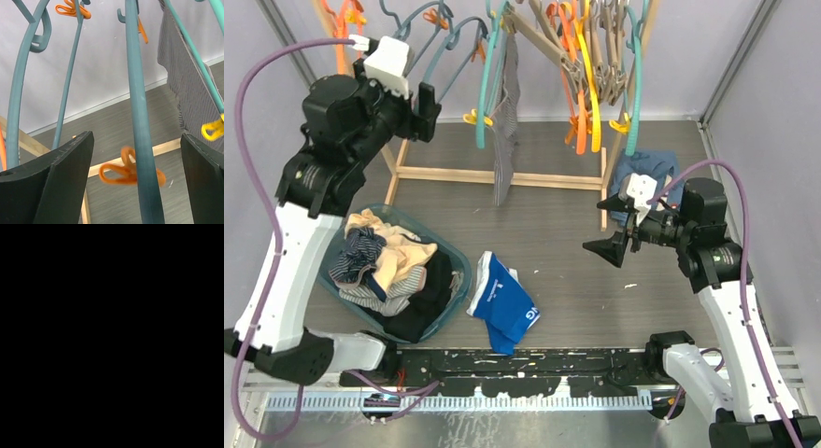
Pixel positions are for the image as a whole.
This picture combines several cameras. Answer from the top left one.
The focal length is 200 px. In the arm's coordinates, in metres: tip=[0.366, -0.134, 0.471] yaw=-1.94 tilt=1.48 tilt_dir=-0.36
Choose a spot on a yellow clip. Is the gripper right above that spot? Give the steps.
Yellow clip: pixel (218, 127)
Going straight down, the gripper lands at: (162, 219)
Error right in the picture ≈ 0.078 m
Error up in the picture ≈ 0.037 m
Picture right, in the arm's axes = (cos(yaw), sin(yaw)) = (cos(-1.94), sin(-1.94)) = (-0.361, -0.933)
Picture up, in the arm's axes = (-sin(yaw), cos(yaw)) = (0.933, -0.361)
Move = error right · picture right + error up · picture up = 0.078 · (-0.361, -0.933) + 0.037 · (0.933, -0.361) = (0.006, -0.086) m
Goal = tip + move = (0.366, -0.134) + (0.006, -0.086) = (0.372, -0.220) m
Length of the move = √(0.006² + (-0.086)²) = 0.086 m
Lined up (within 0.02 m)? 0.086 ≥ 0.02, so no
